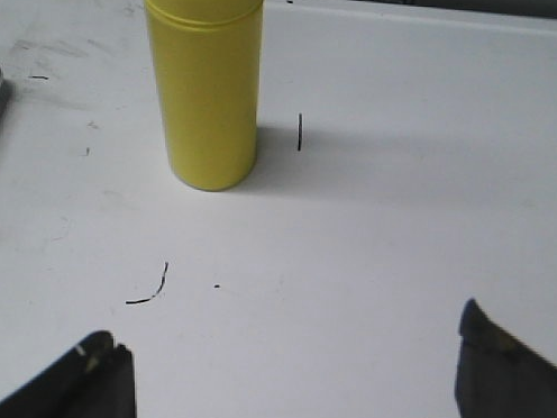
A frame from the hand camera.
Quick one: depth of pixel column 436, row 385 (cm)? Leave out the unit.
33
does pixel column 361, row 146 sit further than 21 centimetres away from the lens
Yes.
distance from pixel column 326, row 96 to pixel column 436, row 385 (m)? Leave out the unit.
0.24
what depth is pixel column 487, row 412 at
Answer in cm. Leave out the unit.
10
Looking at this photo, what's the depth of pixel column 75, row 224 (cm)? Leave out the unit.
37
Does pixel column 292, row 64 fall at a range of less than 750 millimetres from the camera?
Yes.
